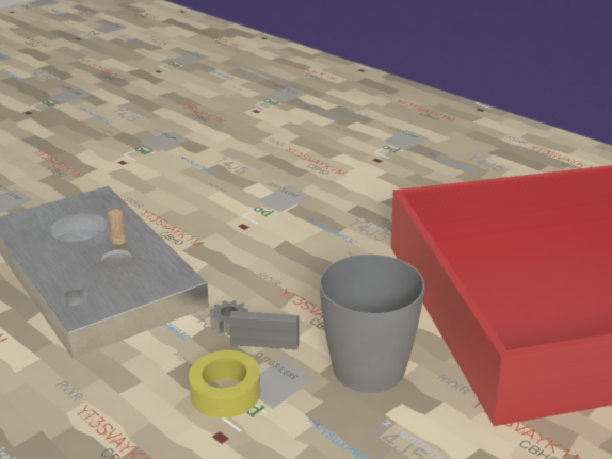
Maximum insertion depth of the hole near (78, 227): 17 mm
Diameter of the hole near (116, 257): 25 mm
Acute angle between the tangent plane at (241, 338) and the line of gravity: 0 degrees
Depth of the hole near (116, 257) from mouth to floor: 4 mm
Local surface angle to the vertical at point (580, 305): 90 degrees
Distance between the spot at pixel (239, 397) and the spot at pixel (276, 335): 76 mm
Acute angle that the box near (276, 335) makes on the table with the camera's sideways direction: 7 degrees
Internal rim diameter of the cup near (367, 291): 72 mm
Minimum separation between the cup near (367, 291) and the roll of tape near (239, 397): 52 mm
